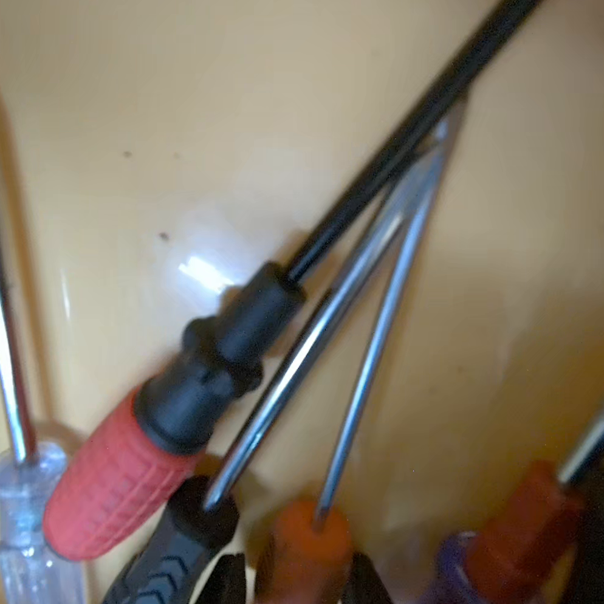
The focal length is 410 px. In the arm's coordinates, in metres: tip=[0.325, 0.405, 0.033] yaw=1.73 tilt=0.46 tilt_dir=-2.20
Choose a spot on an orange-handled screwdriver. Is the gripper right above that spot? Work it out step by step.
Orange-handled screwdriver: pixel (302, 545)
Spot straight below the gripper: (281, 575)
Offset right in the picture ≈ 0.006 m
Offset up in the picture ≈ 0.012 m
Picture right, in the arm's axes = (cos(yaw), sin(yaw)) = (cos(1.73), sin(1.73)) = (-0.159, 0.987)
Picture up, in the arm's axes = (-sin(yaw), cos(yaw)) = (-0.987, -0.159)
Move = offset right · picture right + offset up · picture up = 0.006 · (-0.159, 0.987) + 0.012 · (-0.987, -0.159) = (-0.013, 0.004) m
Goal = tip + move = (0.325, 0.405) + (-0.013, 0.004) = (0.312, 0.409) m
Length of the move = √((-0.013)² + 0.004²) = 0.014 m
Lined up (within 0.02 m)? 0.014 < 0.02, so yes
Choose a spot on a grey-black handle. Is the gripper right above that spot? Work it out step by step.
Grey-black handle: pixel (153, 597)
Spot straight below the gripper: (281, 575)
Offset right in the picture ≈ -0.024 m
Offset up in the picture ≈ 0.001 m
Picture right, in the arm's axes = (cos(yaw), sin(yaw)) = (cos(1.73), sin(1.73)) = (-0.159, 0.987)
Picture up, in the arm's axes = (-sin(yaw), cos(yaw)) = (-0.987, -0.159)
Move = offset right · picture right + offset up · picture up = -0.024 · (-0.159, 0.987) + 0.001 · (-0.987, -0.159) = (0.003, -0.024) m
Goal = tip + move = (0.325, 0.405) + (0.003, -0.024) = (0.328, 0.381) m
Length of the move = √(0.003² + (-0.024)²) = 0.024 m
Lined up (within 0.02 m)? 0.024 ≥ 0.02, so no
